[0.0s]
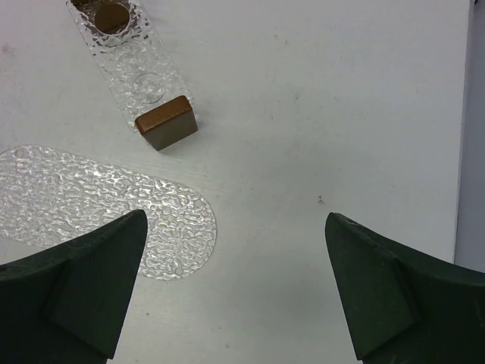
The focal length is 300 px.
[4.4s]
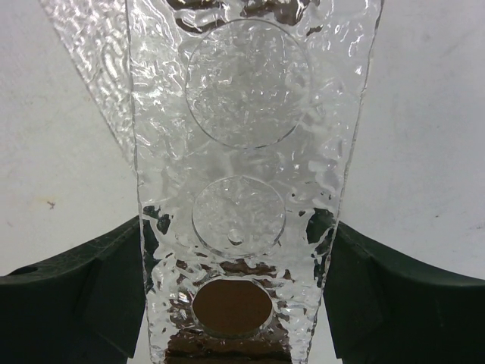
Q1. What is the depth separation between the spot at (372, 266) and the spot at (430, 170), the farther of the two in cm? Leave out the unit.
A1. 16.3

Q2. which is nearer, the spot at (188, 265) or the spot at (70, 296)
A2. spot at (70, 296)

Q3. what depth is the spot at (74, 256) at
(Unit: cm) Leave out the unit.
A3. 8.7

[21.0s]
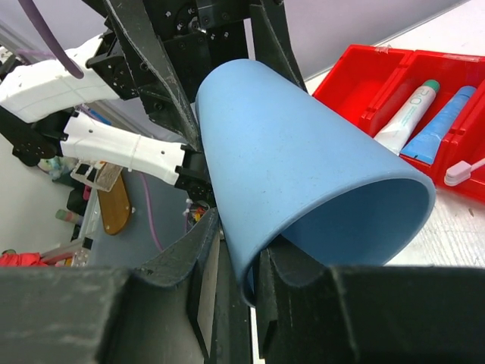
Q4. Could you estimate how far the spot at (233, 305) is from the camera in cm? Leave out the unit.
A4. 51.4

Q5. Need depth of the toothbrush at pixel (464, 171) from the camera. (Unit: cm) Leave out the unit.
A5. 35.5

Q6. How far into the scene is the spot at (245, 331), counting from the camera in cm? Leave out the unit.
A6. 48.2

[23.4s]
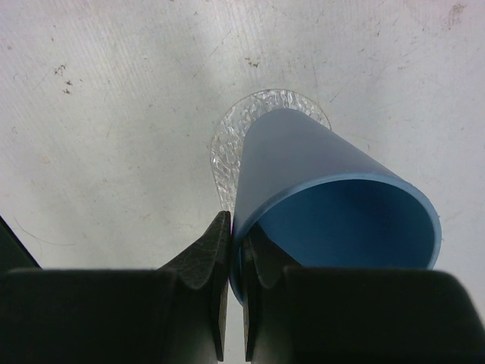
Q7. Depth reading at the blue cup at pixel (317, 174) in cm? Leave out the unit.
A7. 10.4

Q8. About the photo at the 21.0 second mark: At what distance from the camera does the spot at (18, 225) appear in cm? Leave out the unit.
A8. 189.6

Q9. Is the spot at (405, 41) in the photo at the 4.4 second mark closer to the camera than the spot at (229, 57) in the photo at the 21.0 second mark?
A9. Yep

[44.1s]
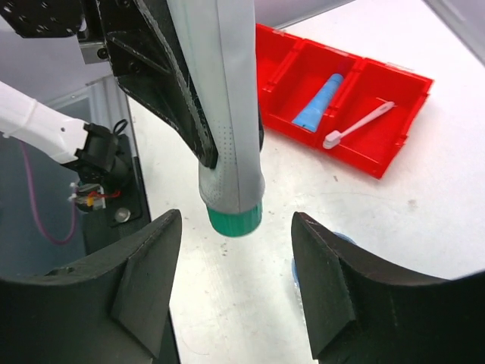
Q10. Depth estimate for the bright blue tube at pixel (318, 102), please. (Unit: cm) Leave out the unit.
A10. 54.9

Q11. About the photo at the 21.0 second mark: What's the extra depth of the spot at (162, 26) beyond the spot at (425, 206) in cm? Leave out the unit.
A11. 9.8

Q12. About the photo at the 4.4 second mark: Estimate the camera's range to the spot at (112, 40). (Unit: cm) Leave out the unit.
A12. 20.2

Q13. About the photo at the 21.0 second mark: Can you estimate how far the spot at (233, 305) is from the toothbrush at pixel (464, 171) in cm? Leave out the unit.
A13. 39.5

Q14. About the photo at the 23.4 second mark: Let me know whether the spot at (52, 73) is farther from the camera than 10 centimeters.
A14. Yep

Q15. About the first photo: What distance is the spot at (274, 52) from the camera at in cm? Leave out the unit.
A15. 40.3

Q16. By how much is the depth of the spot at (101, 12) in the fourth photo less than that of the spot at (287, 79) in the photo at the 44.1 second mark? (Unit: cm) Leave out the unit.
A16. 34.9

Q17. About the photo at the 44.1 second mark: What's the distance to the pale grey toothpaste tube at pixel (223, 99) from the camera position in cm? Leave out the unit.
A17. 9.5

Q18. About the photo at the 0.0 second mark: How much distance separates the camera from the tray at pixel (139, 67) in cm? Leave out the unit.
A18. 39.0

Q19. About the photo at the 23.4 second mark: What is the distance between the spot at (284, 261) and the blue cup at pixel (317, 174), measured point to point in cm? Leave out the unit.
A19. 3.5

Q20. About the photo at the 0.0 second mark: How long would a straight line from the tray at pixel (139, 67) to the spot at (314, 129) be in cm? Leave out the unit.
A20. 24.3

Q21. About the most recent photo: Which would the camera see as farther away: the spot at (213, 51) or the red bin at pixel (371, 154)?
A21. red bin at pixel (371, 154)

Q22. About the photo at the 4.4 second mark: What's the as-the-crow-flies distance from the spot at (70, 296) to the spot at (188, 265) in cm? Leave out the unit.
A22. 4.9

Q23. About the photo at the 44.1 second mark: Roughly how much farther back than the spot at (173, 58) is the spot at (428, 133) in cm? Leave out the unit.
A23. 43.0

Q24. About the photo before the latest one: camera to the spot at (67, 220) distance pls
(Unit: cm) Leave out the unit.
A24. 28.9

